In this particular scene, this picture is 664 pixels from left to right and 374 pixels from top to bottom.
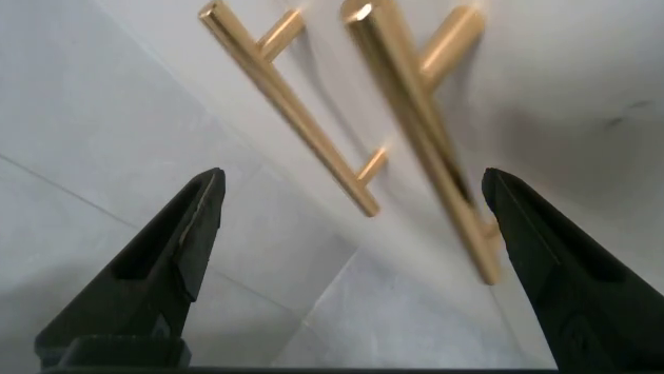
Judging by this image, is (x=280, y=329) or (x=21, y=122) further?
(x=280, y=329)

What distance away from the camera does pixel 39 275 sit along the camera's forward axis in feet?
1.50

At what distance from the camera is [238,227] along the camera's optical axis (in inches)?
23.84

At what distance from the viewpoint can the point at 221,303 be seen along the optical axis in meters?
0.65

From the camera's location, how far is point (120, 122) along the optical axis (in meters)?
0.44

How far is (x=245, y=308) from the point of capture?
683 millimetres

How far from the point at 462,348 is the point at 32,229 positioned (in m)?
0.71

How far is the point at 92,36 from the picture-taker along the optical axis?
1.290 ft

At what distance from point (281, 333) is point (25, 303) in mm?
465

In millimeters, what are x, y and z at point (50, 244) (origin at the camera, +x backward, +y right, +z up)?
(-451, -369, -76)

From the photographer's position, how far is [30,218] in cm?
42.7

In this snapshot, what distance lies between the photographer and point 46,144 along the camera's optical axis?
40.8 cm

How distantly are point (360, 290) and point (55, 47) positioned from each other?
0.72m

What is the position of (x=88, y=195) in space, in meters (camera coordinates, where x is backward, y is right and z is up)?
(-0.454, -0.321, -0.011)

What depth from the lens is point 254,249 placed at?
642 millimetres

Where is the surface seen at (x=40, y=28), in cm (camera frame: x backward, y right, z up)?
(-36.8, -31.2, 16.9)

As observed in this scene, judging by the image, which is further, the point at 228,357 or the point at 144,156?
the point at 228,357

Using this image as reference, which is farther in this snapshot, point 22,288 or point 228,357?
point 228,357

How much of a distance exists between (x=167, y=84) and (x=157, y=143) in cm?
8.2

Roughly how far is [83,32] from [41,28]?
0.121 ft

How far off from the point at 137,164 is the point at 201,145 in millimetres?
90
